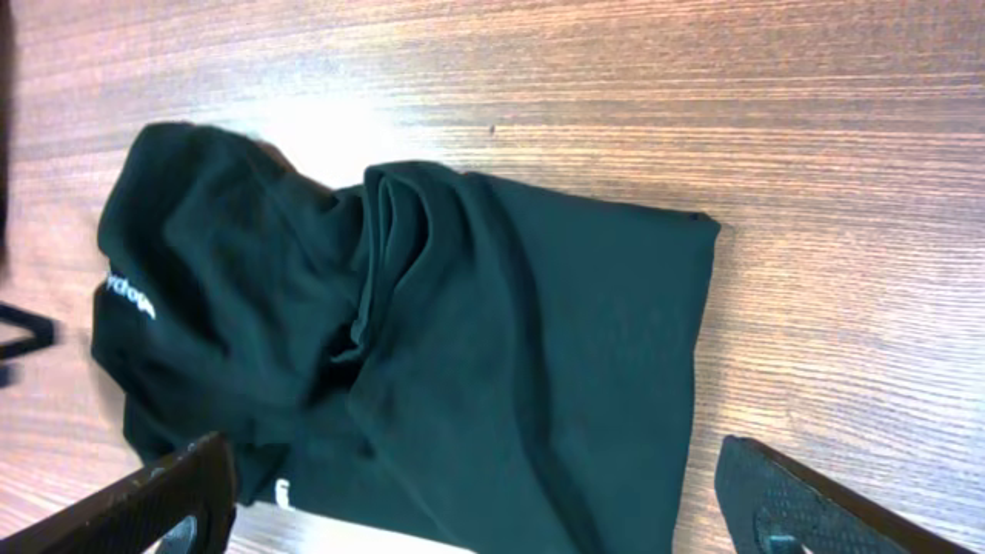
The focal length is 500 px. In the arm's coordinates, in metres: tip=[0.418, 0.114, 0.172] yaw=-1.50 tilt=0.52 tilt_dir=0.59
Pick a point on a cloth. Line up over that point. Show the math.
Cloth: at (422, 328)
Spot straight below the gripper: (579, 349)
Error right in the image ≈ -0.085 m
Error up in the image ≈ 0.009 m
Image right, in the arm's axes = (cos(yaw), sin(yaw)) = (cos(-1.50), sin(-1.50)) = (0.071, -0.997)
Image up, in the arm's axes = (-sin(yaw), cos(yaw)) = (0.997, 0.071)
Move = error right × image right + error up × image up = -0.085 × (0.071, -0.997) + 0.009 × (0.997, 0.071) = (0.003, 0.085) m
New position = tip + move = (0.418, 0.114) + (0.003, 0.085) = (0.421, 0.199) m
Distance to move = √(0.003² + 0.085²) = 0.085 m
Lined up before the move (within 0.02 m)? 0.085 ≥ 0.02, so no
